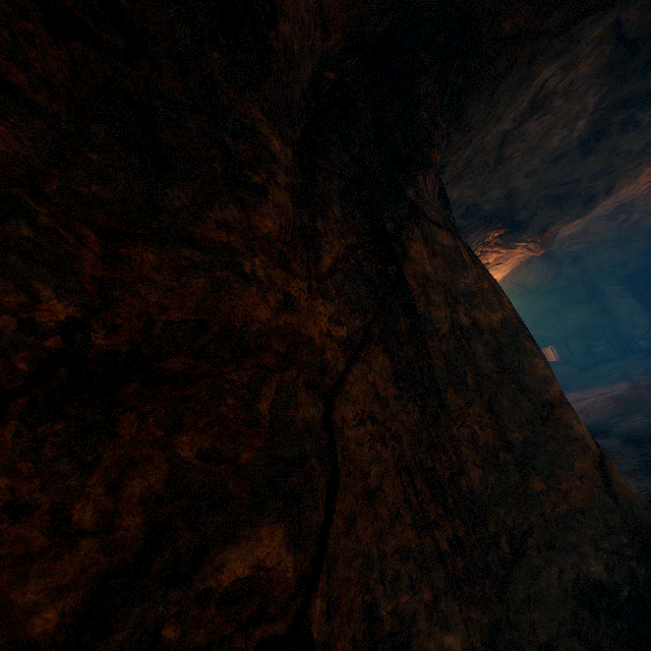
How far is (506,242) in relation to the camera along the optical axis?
8.69 metres

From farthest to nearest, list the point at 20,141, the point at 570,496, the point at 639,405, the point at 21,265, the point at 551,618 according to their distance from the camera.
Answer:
the point at 639,405 → the point at 570,496 → the point at 551,618 → the point at 20,141 → the point at 21,265

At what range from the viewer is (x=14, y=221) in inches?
34.3

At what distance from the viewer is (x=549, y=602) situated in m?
2.13

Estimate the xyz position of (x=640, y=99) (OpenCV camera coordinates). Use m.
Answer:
(5.14, -3.69, 5.31)

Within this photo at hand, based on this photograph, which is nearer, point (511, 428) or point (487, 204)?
point (511, 428)

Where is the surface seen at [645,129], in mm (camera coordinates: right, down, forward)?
(5835, -3572, 5938)

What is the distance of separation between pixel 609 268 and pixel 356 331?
911 inches

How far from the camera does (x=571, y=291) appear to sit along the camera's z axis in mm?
20734

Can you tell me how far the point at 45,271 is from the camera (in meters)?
0.91

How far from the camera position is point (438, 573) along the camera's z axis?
1.92 m

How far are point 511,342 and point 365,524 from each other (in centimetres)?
221

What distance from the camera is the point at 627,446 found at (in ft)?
17.6

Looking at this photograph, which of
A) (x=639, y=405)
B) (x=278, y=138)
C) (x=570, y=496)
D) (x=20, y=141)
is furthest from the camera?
(x=639, y=405)

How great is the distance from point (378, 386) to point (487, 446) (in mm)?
1151

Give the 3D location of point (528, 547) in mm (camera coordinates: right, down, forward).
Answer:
(1404, 1538, 2252)

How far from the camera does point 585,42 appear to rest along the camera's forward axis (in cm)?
316

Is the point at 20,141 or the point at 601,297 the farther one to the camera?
the point at 601,297

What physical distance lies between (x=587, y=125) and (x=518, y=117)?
1.90 metres

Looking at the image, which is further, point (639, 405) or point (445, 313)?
point (639, 405)

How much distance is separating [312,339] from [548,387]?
2.57 metres

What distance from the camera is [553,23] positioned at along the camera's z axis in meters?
2.81

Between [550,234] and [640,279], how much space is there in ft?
52.5
